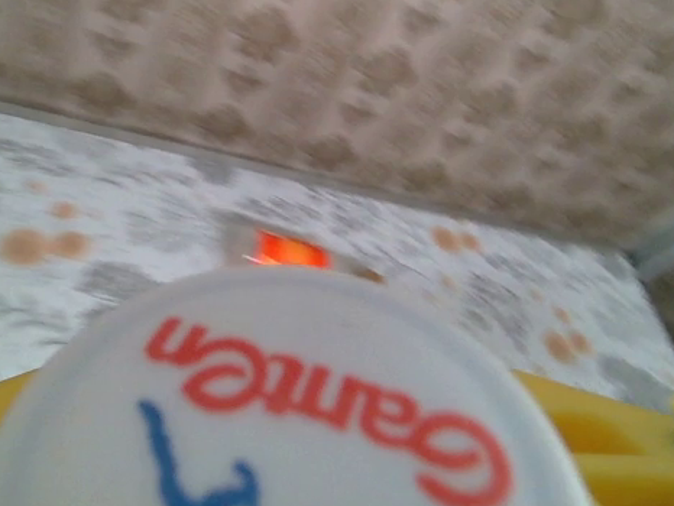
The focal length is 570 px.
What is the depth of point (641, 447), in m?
0.063
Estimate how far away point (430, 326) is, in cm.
6.6
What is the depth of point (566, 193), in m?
0.782
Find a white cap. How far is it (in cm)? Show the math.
Location: (242, 392)
Edges: (23, 393), (525, 393)
Span in pixels = 525 - 23 = 502 px
Physical span ~ 5.4 cm
Distance = focal length * physical span / span in pixels = 570 * 5.4 / 502 = 6.1 cm
